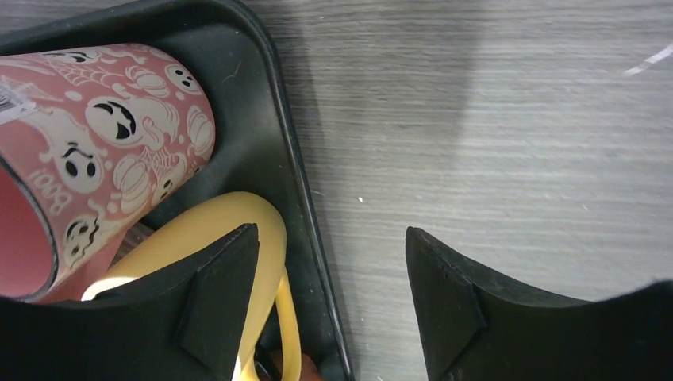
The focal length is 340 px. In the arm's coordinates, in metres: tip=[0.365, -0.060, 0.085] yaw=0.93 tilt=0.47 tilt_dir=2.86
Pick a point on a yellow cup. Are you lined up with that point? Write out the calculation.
Yellow cup: at (236, 208)
Spot straight below the gripper: (352, 174)
Error right in the image ≈ -0.065 m
Error up in the image ≈ -0.015 m
Image right, in the arm's axes = (cos(yaw), sin(yaw)) = (cos(0.93), sin(0.93)) = (0.598, 0.802)
Image up, in the arm's axes = (-sin(yaw), cos(yaw)) = (-0.802, 0.598)
Move = error right × image right + error up × image up = -0.065 × (0.598, 0.802) + (-0.015) × (-0.802, 0.598) = (-0.027, -0.061) m
Target = tip + move = (0.365, -0.060) + (-0.027, -0.061) = (0.338, -0.121) m
Length of the move = √((-0.027)² + (-0.061)²) = 0.067 m
Lined up (within 0.02 m)? 0.067 ≥ 0.02, so no
